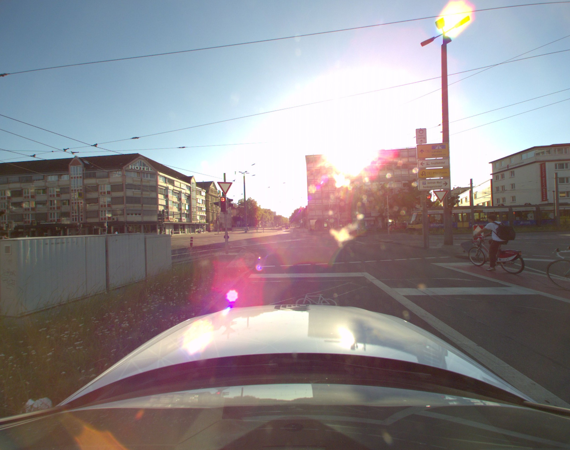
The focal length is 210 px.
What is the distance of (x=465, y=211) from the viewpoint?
28.7 meters

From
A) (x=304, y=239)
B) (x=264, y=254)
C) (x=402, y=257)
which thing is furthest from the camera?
(x=304, y=239)

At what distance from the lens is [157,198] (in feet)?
176

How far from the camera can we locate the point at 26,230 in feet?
173

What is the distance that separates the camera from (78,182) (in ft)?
165

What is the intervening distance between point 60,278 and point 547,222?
45316mm

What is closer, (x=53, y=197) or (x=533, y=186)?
(x=533, y=186)

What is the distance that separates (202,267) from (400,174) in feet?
189

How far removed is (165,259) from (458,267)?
9.06 meters

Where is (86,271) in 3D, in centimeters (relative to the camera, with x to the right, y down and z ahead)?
(-359, 84, 378)

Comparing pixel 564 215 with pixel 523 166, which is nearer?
pixel 564 215

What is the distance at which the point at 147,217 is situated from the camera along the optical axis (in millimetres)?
52322

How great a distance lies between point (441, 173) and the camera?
41.7 ft

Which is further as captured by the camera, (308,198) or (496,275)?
(308,198)

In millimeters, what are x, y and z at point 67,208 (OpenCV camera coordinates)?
(-53372, -3550, 51315)

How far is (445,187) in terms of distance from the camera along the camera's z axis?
12.7 metres

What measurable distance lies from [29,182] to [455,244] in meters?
84.4

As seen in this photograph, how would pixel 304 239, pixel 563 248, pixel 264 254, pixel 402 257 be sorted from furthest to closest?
pixel 304 239 → pixel 264 254 → pixel 402 257 → pixel 563 248

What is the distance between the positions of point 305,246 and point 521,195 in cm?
5901

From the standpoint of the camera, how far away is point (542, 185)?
42.5 metres

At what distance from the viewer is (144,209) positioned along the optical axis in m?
51.7

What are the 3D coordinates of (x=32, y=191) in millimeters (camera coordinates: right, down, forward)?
(-62862, -7701, 52294)

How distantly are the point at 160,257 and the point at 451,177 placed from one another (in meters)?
17.1
